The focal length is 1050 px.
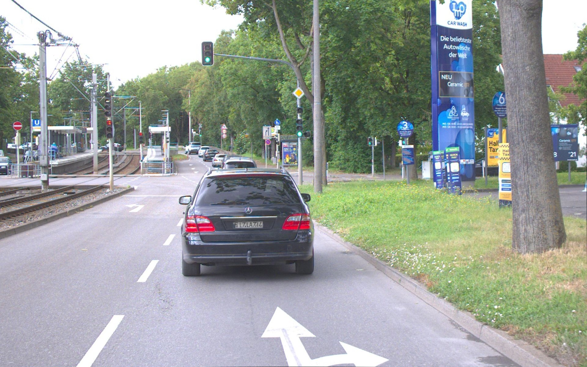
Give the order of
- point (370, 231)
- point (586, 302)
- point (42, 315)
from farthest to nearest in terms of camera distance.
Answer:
point (370, 231) → point (42, 315) → point (586, 302)

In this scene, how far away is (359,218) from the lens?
2269 centimetres

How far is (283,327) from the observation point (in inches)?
391

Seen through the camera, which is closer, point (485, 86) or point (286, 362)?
point (286, 362)

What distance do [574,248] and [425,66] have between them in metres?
33.0

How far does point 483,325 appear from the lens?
929 cm

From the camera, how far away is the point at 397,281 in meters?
13.6

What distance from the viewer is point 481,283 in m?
11.2

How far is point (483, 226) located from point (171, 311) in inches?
330

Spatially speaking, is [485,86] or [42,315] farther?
[485,86]

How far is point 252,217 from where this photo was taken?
12936 millimetres

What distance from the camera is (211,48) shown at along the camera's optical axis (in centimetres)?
4587

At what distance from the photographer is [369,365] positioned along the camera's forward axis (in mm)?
8153

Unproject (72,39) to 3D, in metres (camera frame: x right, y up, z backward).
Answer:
(-10.55, 6.72, -50.49)

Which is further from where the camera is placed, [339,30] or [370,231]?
[339,30]

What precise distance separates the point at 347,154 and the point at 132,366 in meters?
69.2

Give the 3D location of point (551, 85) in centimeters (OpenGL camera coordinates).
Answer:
(319, 115, -1281)

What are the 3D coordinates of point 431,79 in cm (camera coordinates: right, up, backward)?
(602, 425, -4493)

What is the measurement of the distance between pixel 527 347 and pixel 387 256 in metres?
7.50

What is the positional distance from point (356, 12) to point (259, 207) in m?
27.4

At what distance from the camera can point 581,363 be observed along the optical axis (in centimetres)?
729

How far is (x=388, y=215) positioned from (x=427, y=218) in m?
1.86

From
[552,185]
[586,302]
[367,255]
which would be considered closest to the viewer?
[586,302]
